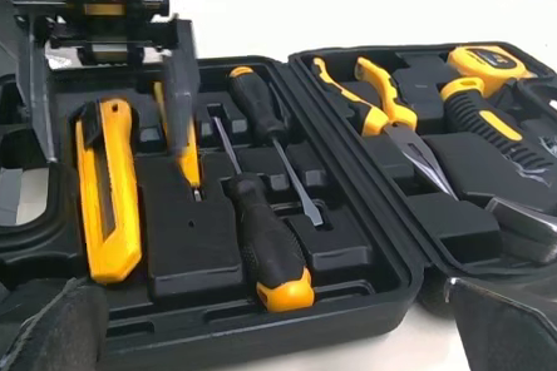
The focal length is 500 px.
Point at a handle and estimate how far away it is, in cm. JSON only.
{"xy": [270, 250], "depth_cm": 20.1}
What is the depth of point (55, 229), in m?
0.21
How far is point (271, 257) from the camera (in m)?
0.20
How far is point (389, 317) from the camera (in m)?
0.19
